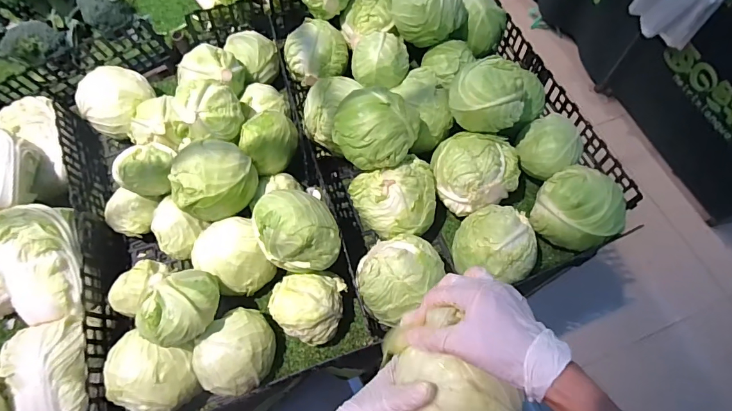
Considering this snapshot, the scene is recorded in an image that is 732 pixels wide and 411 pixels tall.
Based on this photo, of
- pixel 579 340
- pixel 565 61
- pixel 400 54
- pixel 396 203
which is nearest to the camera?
pixel 396 203

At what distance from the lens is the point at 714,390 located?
5.164 feet

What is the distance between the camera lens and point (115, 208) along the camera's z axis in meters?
0.748

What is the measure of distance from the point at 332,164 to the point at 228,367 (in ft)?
1.402

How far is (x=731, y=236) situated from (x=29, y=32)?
2484mm

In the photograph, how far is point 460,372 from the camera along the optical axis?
35.3 cm

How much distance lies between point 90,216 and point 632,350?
5.789ft

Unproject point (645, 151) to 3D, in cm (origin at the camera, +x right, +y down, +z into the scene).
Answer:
(125.6, -24.3, 182.2)

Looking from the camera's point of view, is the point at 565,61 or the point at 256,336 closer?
the point at 256,336

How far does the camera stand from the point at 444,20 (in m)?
0.770

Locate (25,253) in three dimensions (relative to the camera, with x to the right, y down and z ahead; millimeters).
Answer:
(-545, 77, 651)

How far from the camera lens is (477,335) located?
13.13 inches

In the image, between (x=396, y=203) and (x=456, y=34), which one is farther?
(x=456, y=34)

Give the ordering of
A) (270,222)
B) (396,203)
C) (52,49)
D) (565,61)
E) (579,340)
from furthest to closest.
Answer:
(565,61) → (579,340) → (52,49) → (396,203) → (270,222)

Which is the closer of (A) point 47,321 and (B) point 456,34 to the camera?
(A) point 47,321

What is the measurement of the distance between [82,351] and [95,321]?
0.202 feet

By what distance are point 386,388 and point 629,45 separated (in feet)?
6.205

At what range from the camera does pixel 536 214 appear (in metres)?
0.716

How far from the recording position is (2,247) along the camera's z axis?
65.1 cm

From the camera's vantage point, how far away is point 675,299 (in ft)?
5.635

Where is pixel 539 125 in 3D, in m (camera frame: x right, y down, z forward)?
(0.318, -0.148, 0.745)

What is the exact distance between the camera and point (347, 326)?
72.2 cm

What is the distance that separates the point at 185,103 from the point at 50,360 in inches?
17.65
